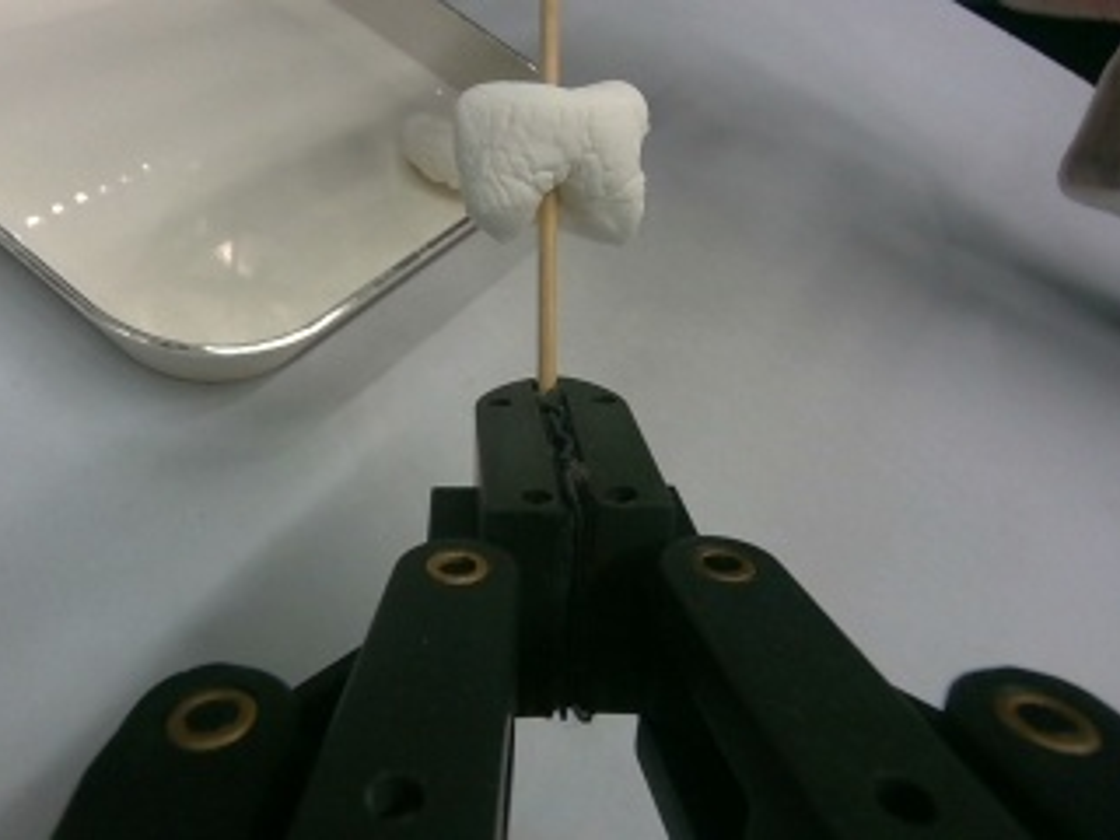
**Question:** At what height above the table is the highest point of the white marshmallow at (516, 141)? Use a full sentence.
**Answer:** Measured up from the table, the highest point of the white marshmallow at (516, 141) is at 0.070 meters.

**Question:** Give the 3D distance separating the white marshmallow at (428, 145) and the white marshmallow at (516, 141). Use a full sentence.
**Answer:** A straight line from the white marshmallow at (428, 145) to the white marshmallow at (516, 141) would be 0.096 meters long.

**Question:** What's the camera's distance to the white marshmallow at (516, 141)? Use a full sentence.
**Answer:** The camera's distance to the white marshmallow at (516, 141) comes out to 0.126 meters.

